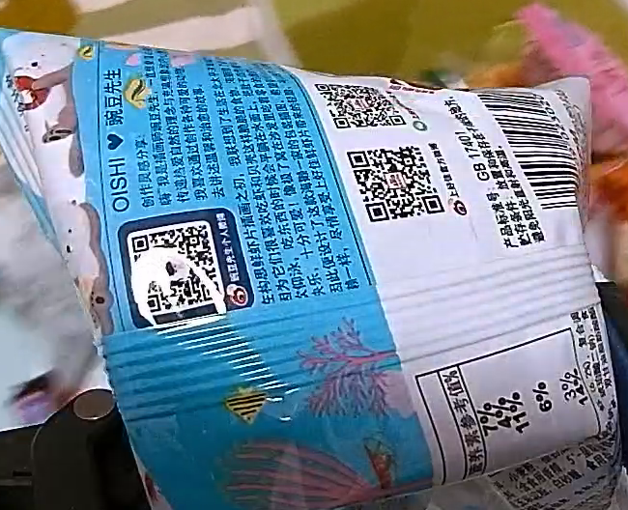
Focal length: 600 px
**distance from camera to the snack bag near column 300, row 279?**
about 8.3cm

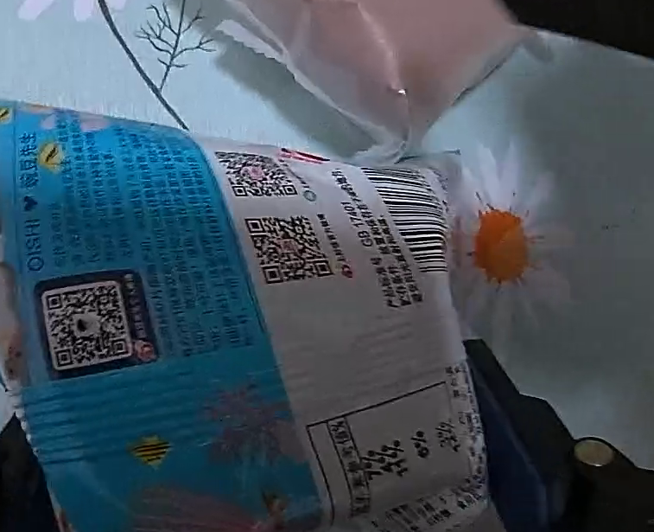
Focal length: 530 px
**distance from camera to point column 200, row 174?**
about 8.7cm

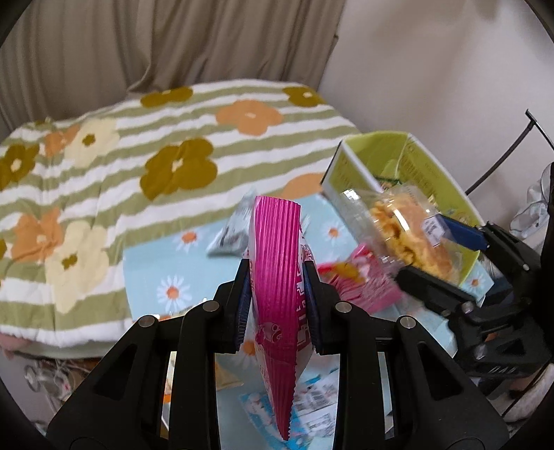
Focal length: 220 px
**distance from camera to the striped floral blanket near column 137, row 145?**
about 70.9cm

